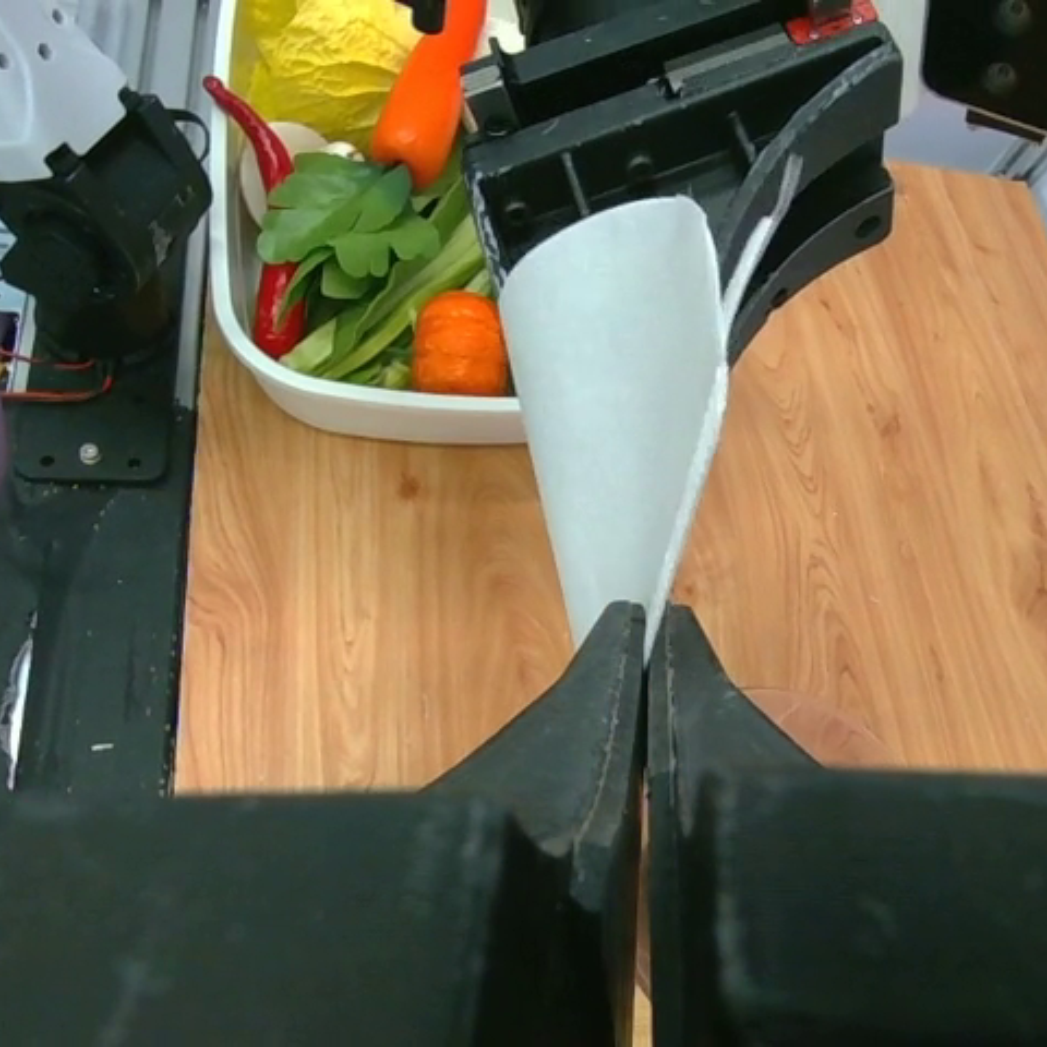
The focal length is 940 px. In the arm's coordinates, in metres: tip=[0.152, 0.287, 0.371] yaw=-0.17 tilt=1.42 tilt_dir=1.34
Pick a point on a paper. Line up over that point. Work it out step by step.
Paper: pixel (618, 413)
Spot straight below the gripper: (386, 920)
Error right in the image ≈ 0.001 m
Error up in the image ≈ 0.045 m
Image right, in the arm's axes = (cos(yaw), sin(yaw)) = (cos(-0.17), sin(-0.17)) = (0.986, -0.169)
Image up, in the arm's axes = (-sin(yaw), cos(yaw)) = (0.169, 0.986)
Move = error right · image right + error up · image up = 0.001 · (0.986, -0.169) + 0.045 · (0.169, 0.986) = (0.009, 0.044) m
Target = tip + move = (0.152, 0.287) + (0.009, 0.044) = (0.161, 0.331) m
Distance to move = √(0.009² + 0.044²) = 0.045 m
Already lined up (within 0.02 m)? 0.045 ≥ 0.02, so no
